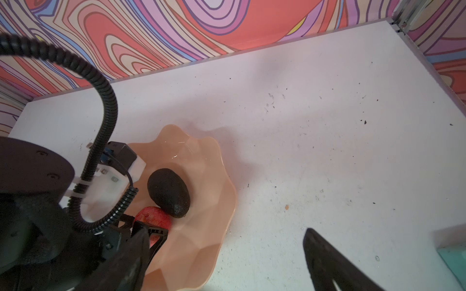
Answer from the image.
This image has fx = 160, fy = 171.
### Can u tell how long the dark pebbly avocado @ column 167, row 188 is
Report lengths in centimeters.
It's about 8.7 cm long.

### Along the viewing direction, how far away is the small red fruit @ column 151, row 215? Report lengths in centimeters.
It's about 26.5 cm away.

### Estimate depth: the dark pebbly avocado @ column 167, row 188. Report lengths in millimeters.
The camera is 275 mm from the dark pebbly avocado @ column 167, row 188.

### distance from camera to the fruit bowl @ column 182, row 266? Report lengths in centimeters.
It's about 24.3 cm away.

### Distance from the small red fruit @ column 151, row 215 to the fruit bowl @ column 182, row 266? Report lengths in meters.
Around 0.086 m, point to point.

